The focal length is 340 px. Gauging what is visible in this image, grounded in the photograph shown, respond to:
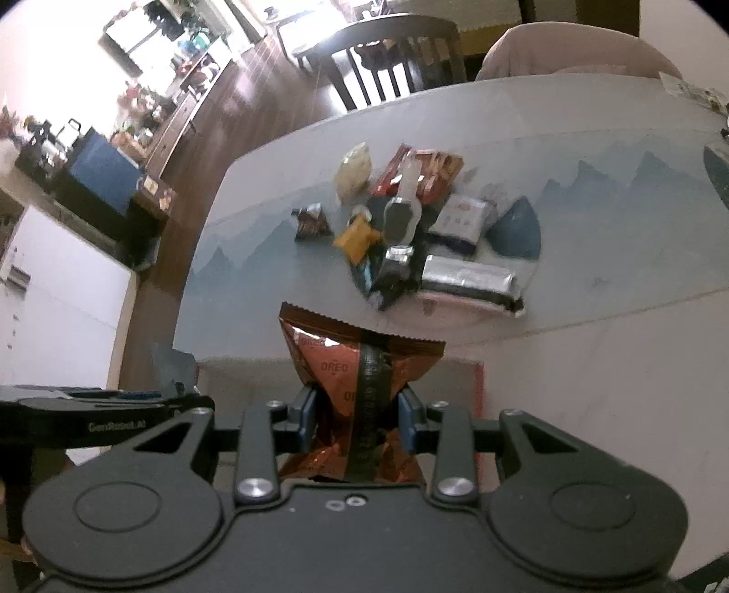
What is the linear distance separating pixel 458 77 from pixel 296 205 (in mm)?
697

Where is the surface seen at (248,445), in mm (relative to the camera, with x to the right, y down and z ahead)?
(-26, 31, 73)

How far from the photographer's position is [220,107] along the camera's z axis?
2741 mm

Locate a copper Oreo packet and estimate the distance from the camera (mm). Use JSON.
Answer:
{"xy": [346, 365], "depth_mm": 130}

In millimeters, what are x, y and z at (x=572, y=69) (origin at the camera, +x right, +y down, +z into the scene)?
(471, -539, 492)

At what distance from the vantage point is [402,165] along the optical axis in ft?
1.37

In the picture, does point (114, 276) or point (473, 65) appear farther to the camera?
point (114, 276)

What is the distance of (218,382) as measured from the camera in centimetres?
34.8

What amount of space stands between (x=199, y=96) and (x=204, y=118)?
0.845ft

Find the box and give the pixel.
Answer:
(460, 388)

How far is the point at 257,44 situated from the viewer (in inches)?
132.76

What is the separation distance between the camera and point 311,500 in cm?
5.5

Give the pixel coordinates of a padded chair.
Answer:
[570, 50]

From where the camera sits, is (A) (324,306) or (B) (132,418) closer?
(B) (132,418)

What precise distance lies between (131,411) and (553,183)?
0.49 m

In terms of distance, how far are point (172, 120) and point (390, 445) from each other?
3131 mm

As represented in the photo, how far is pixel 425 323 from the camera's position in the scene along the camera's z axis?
363mm

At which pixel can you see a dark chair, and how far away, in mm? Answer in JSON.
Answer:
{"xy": [392, 55], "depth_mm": 1587}

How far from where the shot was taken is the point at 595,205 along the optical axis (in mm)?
335

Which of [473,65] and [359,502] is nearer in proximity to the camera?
[359,502]

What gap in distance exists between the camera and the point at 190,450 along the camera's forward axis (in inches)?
2.65
